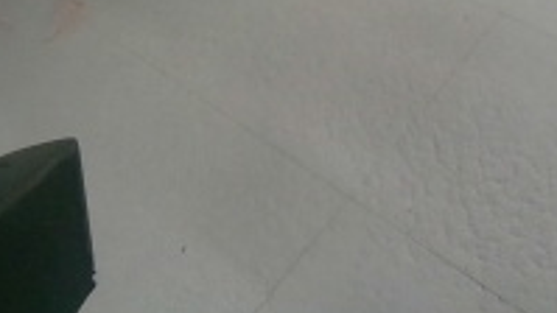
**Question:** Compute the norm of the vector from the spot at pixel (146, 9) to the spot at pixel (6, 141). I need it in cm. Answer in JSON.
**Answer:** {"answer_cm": 7.6}

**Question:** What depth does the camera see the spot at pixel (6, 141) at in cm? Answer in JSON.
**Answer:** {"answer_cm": 23.9}

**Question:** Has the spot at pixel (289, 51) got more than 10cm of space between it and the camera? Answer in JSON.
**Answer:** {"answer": true}

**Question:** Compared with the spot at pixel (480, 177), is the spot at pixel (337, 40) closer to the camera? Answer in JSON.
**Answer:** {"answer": false}

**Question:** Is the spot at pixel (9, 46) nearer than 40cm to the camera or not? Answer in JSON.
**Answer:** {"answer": true}

